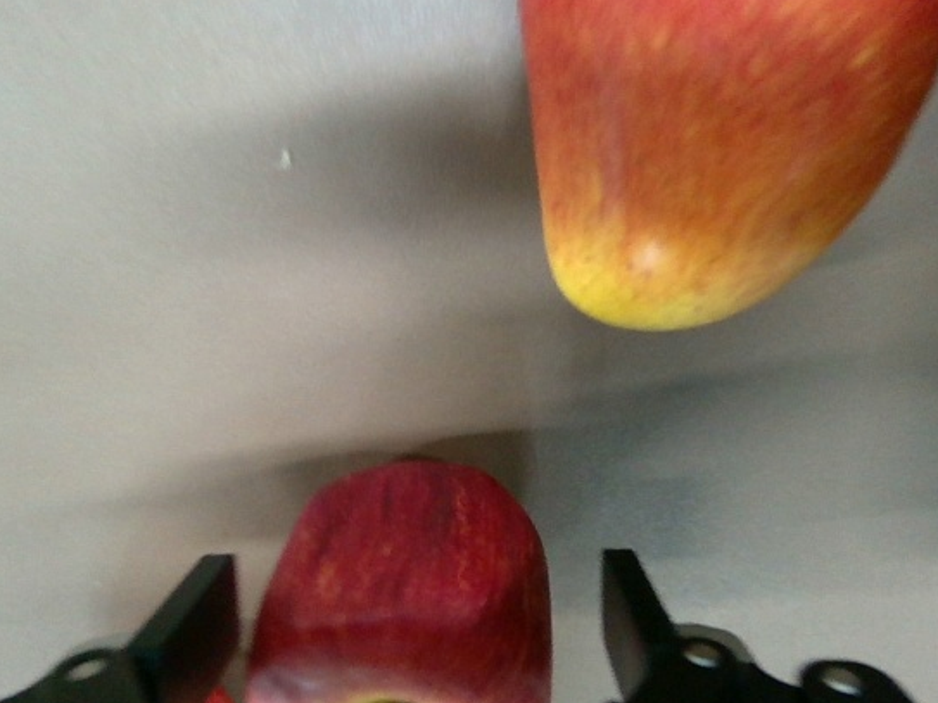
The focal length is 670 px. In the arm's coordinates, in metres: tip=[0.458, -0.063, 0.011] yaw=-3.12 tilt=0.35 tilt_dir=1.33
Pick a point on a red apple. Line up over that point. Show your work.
Red apple: at (401, 596)
Where the gripper would land: (422, 571)
Offset right in the picture ≈ 0.002 m
Offset up in the picture ≈ 0.025 m (measured parallel to the ground, though from here the point appears below the landing spot)
Picture right, in the arm's axes = (cos(yaw), sin(yaw)) = (cos(-3.12), sin(-3.12)) = (-1.000, -0.022)
Picture up, in the arm's axes = (-sin(yaw), cos(yaw)) = (0.022, -1.000)
Move = offset right · picture right + offset up · picture up = 0.002 · (-1.000, -0.022) + 0.025 · (0.022, -1.000) = (-0.001, -0.025) m
Target = tip + move = (0.458, -0.063) + (-0.001, -0.025) = (0.457, -0.088) m
Distance to move = √((-0.001)² + (-0.025)²) = 0.025 m
Lined up before the move (within 0.02 m)? 0.025 ≥ 0.02, so no
